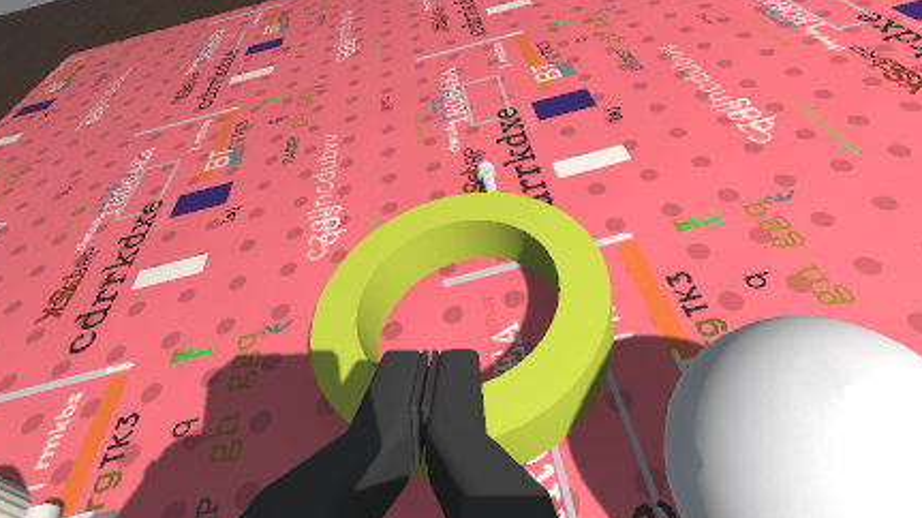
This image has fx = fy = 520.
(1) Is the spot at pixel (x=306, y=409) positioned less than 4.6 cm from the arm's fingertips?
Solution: no
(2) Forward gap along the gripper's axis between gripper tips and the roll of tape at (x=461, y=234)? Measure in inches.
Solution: approximately 4.1 in
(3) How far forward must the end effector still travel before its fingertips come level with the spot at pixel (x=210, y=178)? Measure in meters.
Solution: approximately 0.214 m
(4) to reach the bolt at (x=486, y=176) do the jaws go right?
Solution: yes
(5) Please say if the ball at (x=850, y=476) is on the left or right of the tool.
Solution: right
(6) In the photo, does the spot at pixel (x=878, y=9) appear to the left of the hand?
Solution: no
